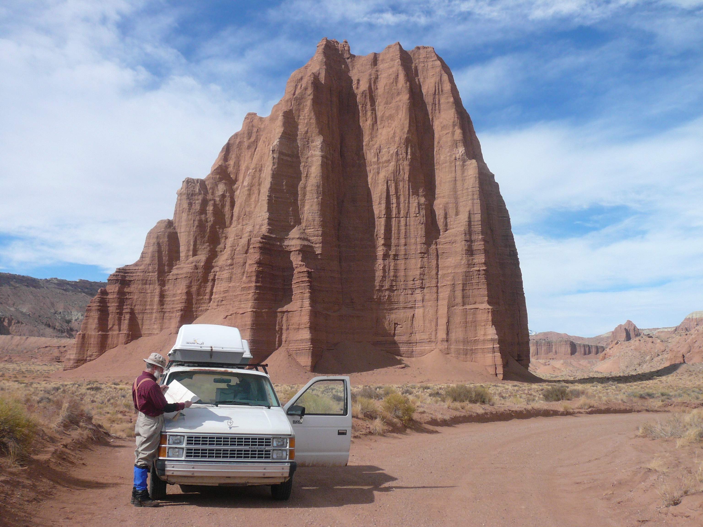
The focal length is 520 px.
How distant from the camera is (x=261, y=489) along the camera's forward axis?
8.12 metres

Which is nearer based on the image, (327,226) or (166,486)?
(166,486)

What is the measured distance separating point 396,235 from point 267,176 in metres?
14.8

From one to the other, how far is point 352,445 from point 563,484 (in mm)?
5202

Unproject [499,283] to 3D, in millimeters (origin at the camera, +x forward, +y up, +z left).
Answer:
(50406, -1880, -14191)

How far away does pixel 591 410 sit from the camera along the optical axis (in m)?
24.0

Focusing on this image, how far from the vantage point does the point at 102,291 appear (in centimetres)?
5866

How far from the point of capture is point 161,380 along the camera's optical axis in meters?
8.20

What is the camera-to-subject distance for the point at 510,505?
7.59 m

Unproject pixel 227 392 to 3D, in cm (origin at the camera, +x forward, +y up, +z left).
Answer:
(834, -206, 197)

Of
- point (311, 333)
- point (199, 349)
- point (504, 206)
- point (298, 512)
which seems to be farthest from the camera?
point (504, 206)

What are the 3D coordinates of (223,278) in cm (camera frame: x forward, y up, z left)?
(5484, -154, 1338)

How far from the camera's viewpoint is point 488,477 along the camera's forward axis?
9.54m

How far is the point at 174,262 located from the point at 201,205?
288 inches

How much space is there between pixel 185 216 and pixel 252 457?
188 ft

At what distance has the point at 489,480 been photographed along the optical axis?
926 centimetres

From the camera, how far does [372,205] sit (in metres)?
55.6

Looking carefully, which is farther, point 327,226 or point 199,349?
point 327,226

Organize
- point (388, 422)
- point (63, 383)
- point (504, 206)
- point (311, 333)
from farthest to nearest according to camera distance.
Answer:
point (504, 206) → point (311, 333) → point (63, 383) → point (388, 422)

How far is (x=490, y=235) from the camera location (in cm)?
5238

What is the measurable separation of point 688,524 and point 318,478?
5538 millimetres

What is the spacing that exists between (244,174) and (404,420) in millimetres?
52321

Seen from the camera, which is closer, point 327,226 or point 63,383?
point 63,383
